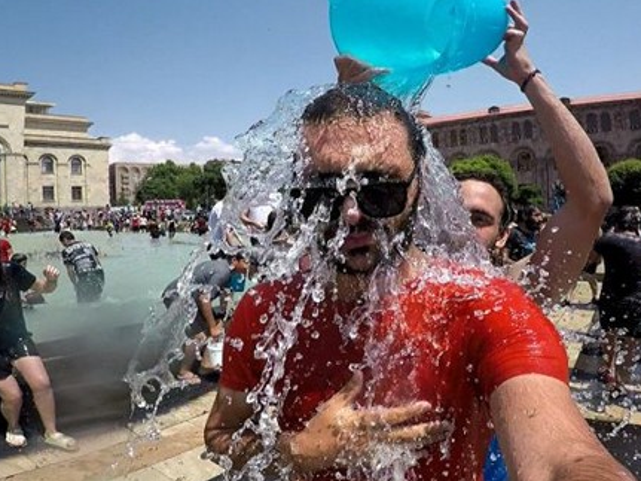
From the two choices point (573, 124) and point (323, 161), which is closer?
point (323, 161)

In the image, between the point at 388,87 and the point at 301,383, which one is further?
the point at 388,87

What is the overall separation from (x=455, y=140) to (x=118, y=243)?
40878 mm

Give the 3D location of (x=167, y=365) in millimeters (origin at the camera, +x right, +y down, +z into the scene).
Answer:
(-1676, 1382, 6826)

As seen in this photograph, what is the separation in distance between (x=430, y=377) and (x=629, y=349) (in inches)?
250

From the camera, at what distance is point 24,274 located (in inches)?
223

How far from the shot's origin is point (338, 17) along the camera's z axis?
7.84 ft

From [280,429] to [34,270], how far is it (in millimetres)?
22981

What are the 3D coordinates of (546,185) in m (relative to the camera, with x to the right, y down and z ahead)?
(21.94, -5.34, 56.90)

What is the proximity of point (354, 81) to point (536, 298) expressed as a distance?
3.84 ft

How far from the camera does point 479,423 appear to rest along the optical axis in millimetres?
1511

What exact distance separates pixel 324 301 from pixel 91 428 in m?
4.91

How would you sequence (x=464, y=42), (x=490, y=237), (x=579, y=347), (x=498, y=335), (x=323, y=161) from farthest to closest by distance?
(x=579, y=347), (x=490, y=237), (x=464, y=42), (x=323, y=161), (x=498, y=335)

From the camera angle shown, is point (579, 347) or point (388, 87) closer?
point (388, 87)

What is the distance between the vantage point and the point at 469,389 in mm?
1466

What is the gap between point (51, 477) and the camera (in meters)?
4.75

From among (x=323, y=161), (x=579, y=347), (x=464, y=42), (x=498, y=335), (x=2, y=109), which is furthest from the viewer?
(x=2, y=109)

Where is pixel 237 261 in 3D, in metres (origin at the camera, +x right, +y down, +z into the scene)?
(-1.09, 0.28, 8.11)

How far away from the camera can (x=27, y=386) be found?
5776 millimetres

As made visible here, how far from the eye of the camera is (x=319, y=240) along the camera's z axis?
1.69 metres

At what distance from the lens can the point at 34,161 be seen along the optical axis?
7274 cm

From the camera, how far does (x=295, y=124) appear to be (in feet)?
6.90

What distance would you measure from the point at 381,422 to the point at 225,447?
2.00 ft
